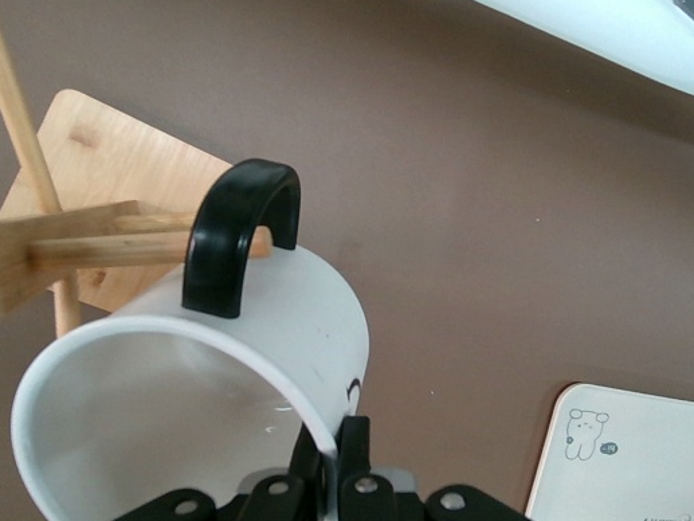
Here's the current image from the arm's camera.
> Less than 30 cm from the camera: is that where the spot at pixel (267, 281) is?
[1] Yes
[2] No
[1]
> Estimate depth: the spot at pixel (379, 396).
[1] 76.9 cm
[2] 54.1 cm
[2]
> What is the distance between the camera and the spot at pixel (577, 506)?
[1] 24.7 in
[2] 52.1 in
[1]
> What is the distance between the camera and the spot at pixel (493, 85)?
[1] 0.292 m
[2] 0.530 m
[2]
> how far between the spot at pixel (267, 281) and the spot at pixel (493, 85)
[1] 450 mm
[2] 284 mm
[1]
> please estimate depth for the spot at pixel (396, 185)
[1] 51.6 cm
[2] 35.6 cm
[1]
